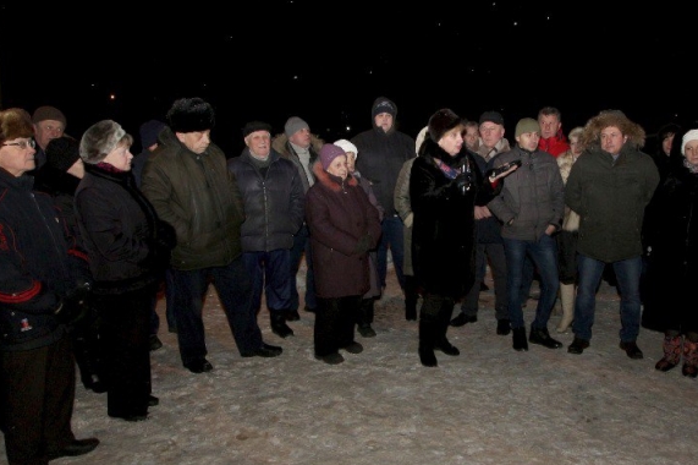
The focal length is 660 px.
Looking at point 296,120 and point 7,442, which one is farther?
point 296,120

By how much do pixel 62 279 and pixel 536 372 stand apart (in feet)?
12.3

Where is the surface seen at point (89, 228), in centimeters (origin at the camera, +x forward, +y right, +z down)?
(470, -171, -2)

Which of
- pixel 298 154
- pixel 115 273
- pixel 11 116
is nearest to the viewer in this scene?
pixel 11 116

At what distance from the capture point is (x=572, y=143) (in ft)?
25.0

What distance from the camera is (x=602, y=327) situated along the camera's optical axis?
267 inches

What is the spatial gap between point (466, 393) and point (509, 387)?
0.39 m

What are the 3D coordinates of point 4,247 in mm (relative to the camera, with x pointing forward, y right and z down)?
(3869, -1847, 88)

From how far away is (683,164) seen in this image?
5.31 m

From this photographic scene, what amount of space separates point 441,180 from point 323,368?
1.96 m

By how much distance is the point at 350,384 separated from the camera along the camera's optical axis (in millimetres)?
5485

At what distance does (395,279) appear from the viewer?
8.89m

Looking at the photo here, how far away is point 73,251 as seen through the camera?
4.70 meters

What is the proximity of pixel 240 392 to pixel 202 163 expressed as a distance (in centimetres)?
187

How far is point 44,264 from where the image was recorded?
13.3ft

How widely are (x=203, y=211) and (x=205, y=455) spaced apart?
1.99 metres

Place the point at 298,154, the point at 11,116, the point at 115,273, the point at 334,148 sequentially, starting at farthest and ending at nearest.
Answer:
the point at 298,154, the point at 334,148, the point at 115,273, the point at 11,116

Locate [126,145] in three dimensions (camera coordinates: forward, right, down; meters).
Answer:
(4.85, -1.52, -0.60)

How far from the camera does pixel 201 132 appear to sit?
552cm

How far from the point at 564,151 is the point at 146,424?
5.44m

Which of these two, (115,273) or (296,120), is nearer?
(115,273)

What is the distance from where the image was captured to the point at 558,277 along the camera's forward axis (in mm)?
6391

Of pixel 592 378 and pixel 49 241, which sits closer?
pixel 49 241
